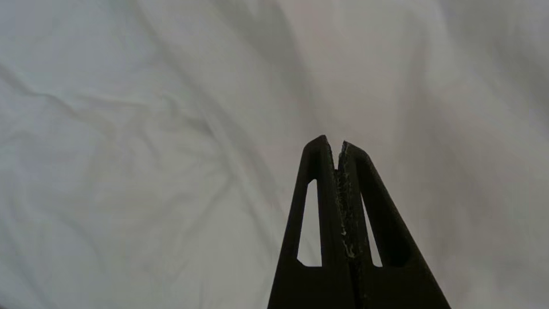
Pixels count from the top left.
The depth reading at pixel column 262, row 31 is 10.5 inches.
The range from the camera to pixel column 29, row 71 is 11.6 inches.
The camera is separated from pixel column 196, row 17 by 11.0 inches.
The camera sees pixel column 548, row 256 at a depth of 8.2 inches.
